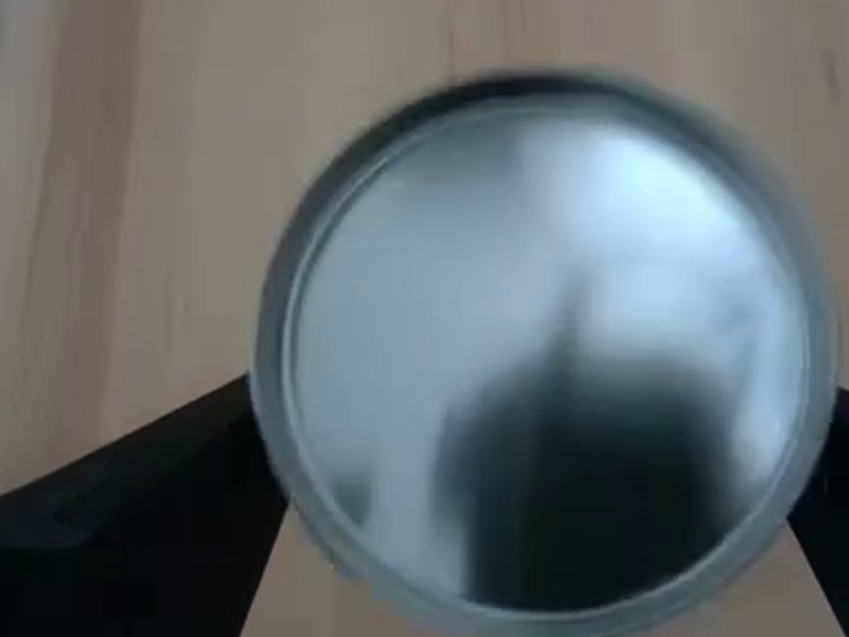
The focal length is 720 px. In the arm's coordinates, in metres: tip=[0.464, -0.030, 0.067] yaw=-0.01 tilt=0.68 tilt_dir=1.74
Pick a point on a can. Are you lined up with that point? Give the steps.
Can: pixel (547, 374)
Spot straight below the gripper: (546, 404)
Error right in the picture ≈ 0.001 m
Error up in the picture ≈ -0.001 m
Picture right, in the arm's axes = (cos(yaw), sin(yaw)) = (cos(-0.01), sin(-0.01)) = (1.000, -0.010)
Picture up, in the arm's axes = (-sin(yaw), cos(yaw)) = (0.010, 1.000)
Move = error right * picture right + error up * picture up = 0.001 * (1.000, -0.010) + (-0.001) * (0.010, 1.000) = (0.001, -0.001) m
Target = tip + move = (0.464, -0.030) + (0.001, -0.001) = (0.465, -0.031) m
Distance to move = sqrt(0.001^2 + (-0.001)^2) = 0.001 m
Lined up (within 0.02 m)? 0.001 < 0.02, so yes
